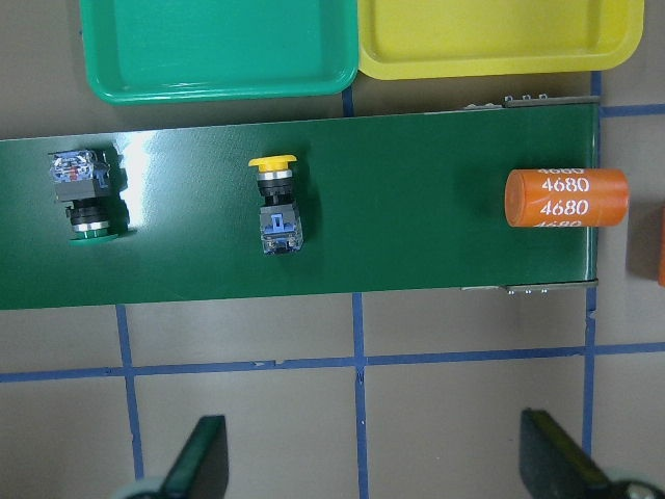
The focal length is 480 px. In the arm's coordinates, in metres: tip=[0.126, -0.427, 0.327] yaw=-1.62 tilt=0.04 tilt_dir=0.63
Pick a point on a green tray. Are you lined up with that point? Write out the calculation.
Green tray: pixel (153, 51)
Spot straight below the gripper: (357, 292)
Offset right in the picture ~ -0.189 m
Offset up in the picture ~ 0.226 m
Picture right, in the arm's axes = (cos(yaw), sin(yaw)) = (cos(-1.62), sin(-1.62)) = (-0.049, -0.999)
Picture up, in the arm's axes = (-sin(yaw), cos(yaw)) = (0.999, -0.049)
Move = offset right * picture right + offset up * picture up = -0.189 * (-0.049, -0.999) + 0.226 * (0.999, -0.049) = (0.235, 0.178) m
New position = tip + move = (0.126, -0.427) + (0.235, 0.178) = (0.361, -0.249) m
Length of the move = sqrt(0.235**2 + 0.178**2) = 0.295 m
Lined up (within 0.02 m)? 0.295 >= 0.02, so no
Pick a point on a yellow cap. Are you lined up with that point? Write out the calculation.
Yellow cap: pixel (273, 163)
Spot straight below the gripper: (357, 292)
Offset right in the picture ~ -0.065 m
Offset up in the picture ~ 0.110 m
Picture right, in the arm's axes = (cos(yaw), sin(yaw)) = (cos(-1.62), sin(-1.62)) = (-0.049, -0.999)
Picture up, in the arm's axes = (-sin(yaw), cos(yaw)) = (0.999, -0.049)
Move = offset right * picture right + offset up * picture up = -0.065 * (-0.049, -0.999) + 0.110 * (0.999, -0.049) = (0.113, 0.060) m
New position = tip + move = (0.126, -0.427) + (0.113, 0.060) = (0.239, -0.367) m
Length of the move = sqrt(0.113**2 + 0.060**2) = 0.128 m
Lined up (within 0.02 m)? 0.128 >= 0.02, so no
